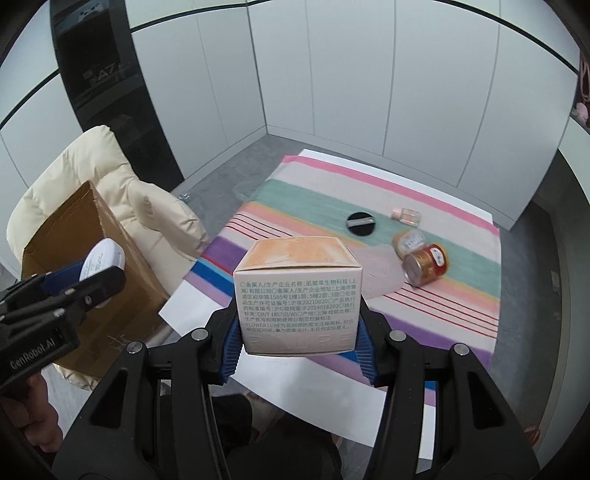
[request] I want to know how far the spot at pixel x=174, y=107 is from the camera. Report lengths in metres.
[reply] 0.937 m.
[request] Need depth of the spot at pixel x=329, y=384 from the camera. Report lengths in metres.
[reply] 0.258 m.
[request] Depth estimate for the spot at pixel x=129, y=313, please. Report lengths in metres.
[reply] 0.291 m.
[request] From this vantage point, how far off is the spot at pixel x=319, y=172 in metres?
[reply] 0.533 m.
